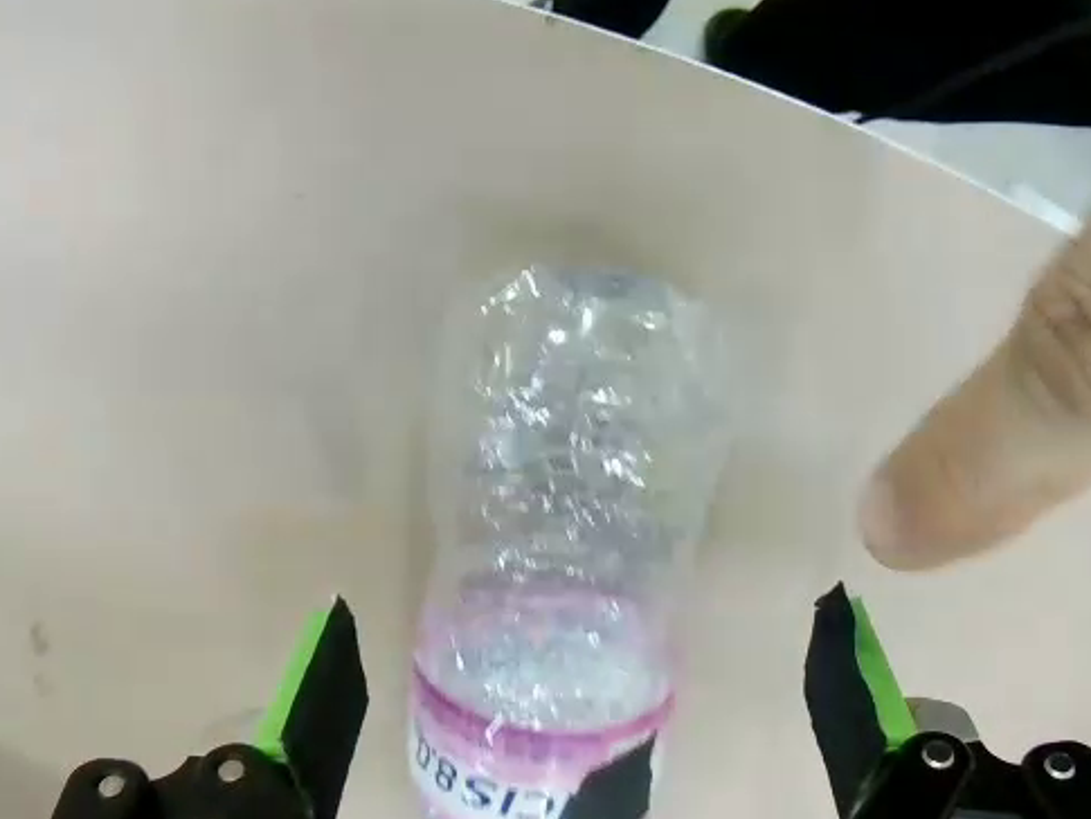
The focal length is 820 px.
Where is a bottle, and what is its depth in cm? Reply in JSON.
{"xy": [576, 457], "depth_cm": 13.3}
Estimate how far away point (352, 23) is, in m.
0.15
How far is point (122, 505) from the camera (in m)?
0.17
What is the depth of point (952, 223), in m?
0.17
